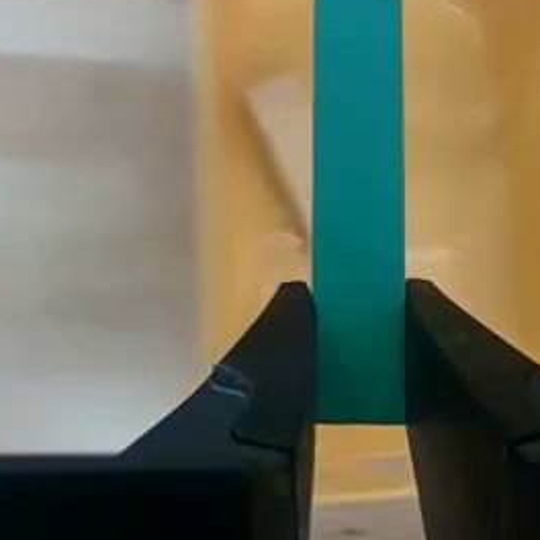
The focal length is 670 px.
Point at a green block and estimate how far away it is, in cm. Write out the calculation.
Location: (358, 219)
Edges: (313, 192), (403, 192)
Apparent size = 403 - 313 = 90 px
Actual size ≈ 1.4 cm
Depth = focal length · actual size / apparent size = 670 · 1.4 / 90 = 10.4 cm
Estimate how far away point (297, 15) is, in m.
0.28
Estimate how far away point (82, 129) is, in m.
0.27
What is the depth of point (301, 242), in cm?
27.2
